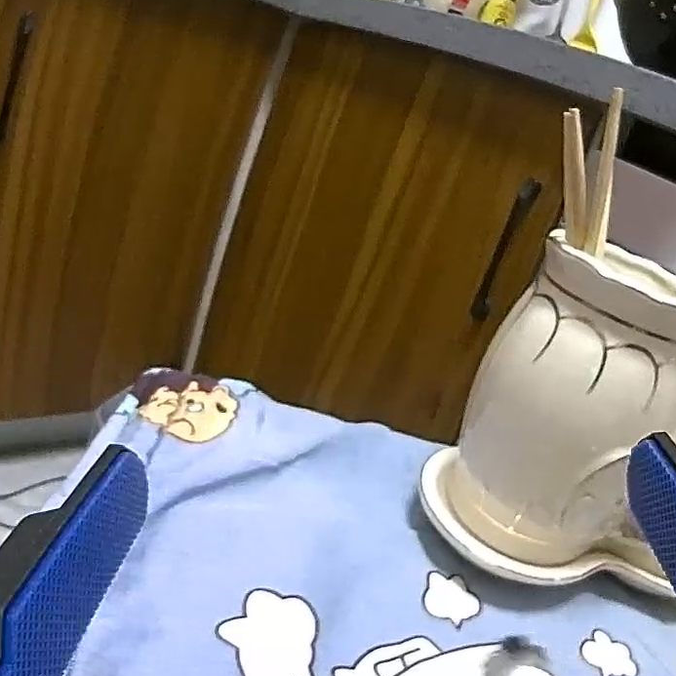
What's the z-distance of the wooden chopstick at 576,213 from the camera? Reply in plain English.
Around 23cm.

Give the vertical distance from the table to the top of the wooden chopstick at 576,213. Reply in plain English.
It reaches 19cm.

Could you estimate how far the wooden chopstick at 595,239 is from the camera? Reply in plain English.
Somewhere near 23cm.

